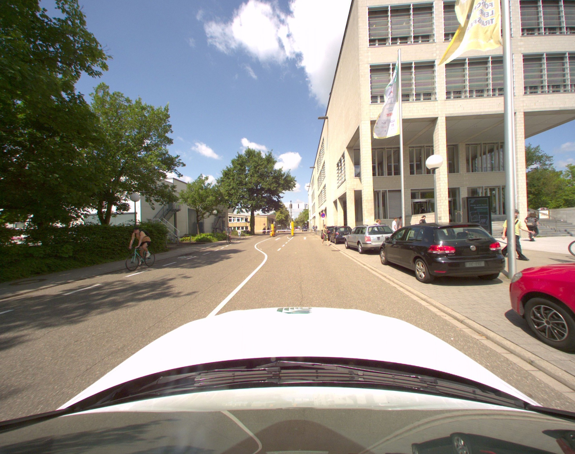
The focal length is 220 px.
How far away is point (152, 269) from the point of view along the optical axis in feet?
28.7

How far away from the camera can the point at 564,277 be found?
2.41m

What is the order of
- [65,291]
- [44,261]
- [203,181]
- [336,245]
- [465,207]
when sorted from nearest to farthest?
[65,291] < [44,261] < [465,207] < [336,245] < [203,181]

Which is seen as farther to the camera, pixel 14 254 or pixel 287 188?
pixel 287 188

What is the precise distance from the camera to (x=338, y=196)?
26.4 meters

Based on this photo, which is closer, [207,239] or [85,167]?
[85,167]

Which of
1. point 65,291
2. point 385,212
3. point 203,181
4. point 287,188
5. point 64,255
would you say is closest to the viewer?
point 65,291

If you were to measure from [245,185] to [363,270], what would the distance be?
42.1 meters

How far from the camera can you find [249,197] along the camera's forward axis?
46718mm

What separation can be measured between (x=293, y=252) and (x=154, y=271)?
718cm

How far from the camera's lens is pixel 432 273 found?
5.04 meters

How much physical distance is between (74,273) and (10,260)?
1688 mm

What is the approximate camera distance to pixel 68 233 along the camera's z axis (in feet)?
30.5

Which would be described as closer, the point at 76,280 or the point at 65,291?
the point at 65,291

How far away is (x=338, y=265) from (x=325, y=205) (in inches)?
1230

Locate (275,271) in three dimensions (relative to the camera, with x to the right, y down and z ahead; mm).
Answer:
(-555, 1549, 7342)

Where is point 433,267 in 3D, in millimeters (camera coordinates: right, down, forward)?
(3313, 961, 5014)

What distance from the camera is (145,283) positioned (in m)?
6.30

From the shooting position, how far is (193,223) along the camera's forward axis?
116ft

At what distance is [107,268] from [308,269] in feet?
28.2

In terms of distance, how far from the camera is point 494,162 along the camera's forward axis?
21.3 m

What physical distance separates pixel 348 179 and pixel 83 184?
1909 centimetres

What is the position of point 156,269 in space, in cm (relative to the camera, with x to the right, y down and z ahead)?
(-555, 175, 886)
